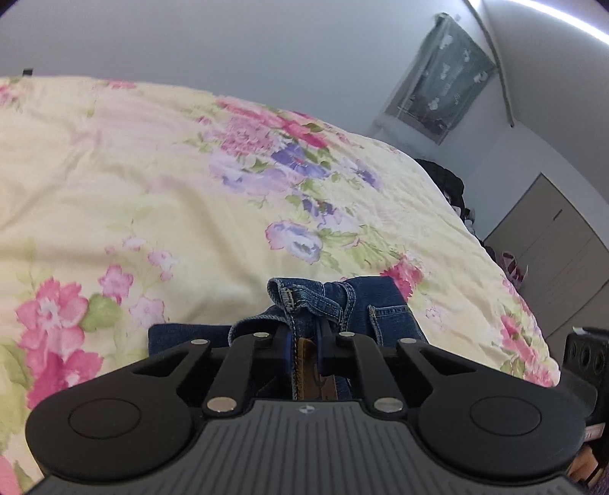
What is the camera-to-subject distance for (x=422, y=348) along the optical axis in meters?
0.088

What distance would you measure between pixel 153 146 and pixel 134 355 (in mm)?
303

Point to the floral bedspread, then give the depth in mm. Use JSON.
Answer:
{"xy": [152, 190], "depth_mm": 289}

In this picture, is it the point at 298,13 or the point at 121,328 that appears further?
the point at 298,13

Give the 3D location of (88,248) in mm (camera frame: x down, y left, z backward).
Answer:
(-6, 198, -202)

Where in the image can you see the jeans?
[365, 305]

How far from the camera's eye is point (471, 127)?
2321mm

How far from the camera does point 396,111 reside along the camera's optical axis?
1991mm

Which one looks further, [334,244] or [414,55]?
[414,55]

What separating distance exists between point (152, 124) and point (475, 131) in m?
3.022

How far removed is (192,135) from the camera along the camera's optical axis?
0.412 meters

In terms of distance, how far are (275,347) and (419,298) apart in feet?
1.118

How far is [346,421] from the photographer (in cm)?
5.5

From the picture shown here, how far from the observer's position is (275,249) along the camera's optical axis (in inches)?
12.22

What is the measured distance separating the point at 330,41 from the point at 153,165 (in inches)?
66.15

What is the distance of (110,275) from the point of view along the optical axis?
0.666 ft

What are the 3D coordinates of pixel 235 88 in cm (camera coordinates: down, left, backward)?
(-100.6, 43.3, -147.1)

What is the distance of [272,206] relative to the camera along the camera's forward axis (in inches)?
14.42
